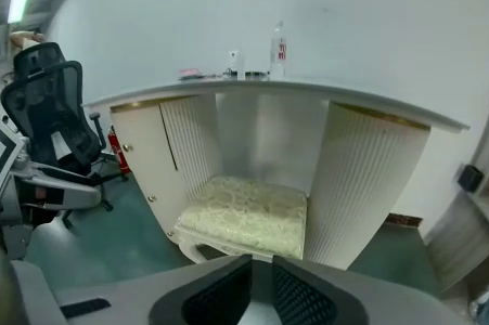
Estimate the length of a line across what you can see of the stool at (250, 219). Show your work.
True span ≈ 34.9 cm
Edges: (178, 219), (305, 219)
Span in pixels = 305 − 178 = 127 px
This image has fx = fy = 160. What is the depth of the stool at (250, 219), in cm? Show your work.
Distance from the camera = focal length × true span / span in pixels = 160 × 34.9 / 127 = 44.0 cm
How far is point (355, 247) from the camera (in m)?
0.48
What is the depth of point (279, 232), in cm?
38.9
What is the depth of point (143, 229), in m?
0.84
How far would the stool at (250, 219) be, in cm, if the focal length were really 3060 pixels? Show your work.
Distance from the camera = focal length × true span / span in pixels = 3060 × 34.9 / 127 = 840.9 cm
